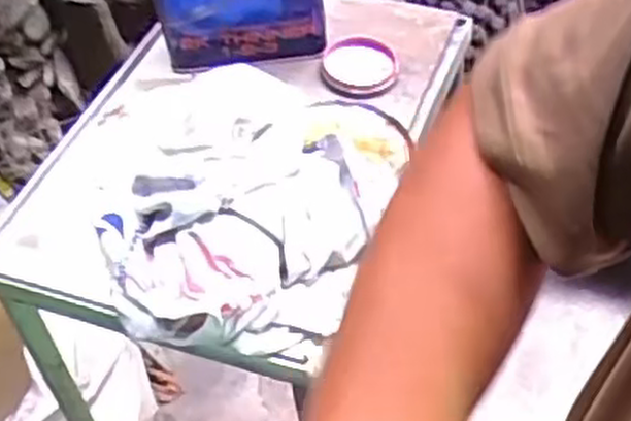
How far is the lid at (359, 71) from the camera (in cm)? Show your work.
Edge pixels: (320, 67), (399, 67)
Real span ≈ 8.2 cm
Span in pixels = 399 - 320 = 79 px
Focal length ≈ 820 px
Depth = focal length × real span / span in pixels = 820 × 8.2 / 79 = 85.1 cm
